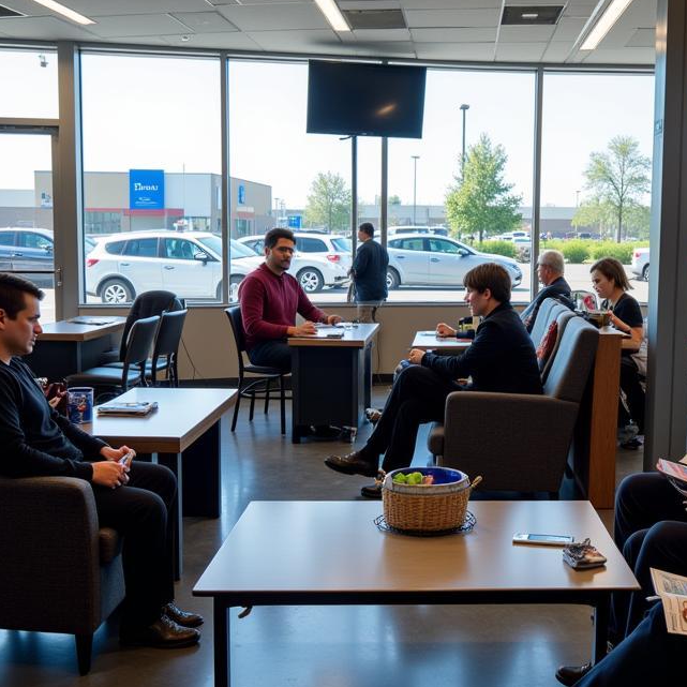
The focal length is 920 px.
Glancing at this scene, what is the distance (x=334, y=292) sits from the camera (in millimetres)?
9509

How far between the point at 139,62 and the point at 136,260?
185cm

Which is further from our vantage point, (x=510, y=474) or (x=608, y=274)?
(x=608, y=274)

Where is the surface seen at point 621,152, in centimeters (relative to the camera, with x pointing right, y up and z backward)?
(279, 192, -915)

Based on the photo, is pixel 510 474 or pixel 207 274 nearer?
pixel 510 474

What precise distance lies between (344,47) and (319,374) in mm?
3821

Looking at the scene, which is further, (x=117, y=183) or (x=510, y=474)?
(x=117, y=183)

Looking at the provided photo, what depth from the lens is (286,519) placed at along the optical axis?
296 cm

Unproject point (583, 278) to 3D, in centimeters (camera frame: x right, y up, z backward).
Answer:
(259, 70, -980)

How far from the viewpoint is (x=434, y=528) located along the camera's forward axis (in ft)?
9.06

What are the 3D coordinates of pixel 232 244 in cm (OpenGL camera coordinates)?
(-109, 97, -919)

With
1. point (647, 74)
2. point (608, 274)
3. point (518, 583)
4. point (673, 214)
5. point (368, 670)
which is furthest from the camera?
point (647, 74)

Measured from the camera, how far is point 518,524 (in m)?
2.87

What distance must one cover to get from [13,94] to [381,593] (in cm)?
769

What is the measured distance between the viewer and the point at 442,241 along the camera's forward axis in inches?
373

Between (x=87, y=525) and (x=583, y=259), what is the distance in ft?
24.9

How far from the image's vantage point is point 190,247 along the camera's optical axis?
917 centimetres

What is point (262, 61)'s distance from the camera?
897 centimetres

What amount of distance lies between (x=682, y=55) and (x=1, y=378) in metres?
3.09

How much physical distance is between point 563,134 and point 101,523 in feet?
24.0

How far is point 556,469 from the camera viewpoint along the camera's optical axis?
173 inches

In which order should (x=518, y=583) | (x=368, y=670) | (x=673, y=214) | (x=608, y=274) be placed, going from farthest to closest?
1. (x=608, y=274)
2. (x=673, y=214)
3. (x=368, y=670)
4. (x=518, y=583)

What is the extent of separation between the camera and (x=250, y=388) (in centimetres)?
685
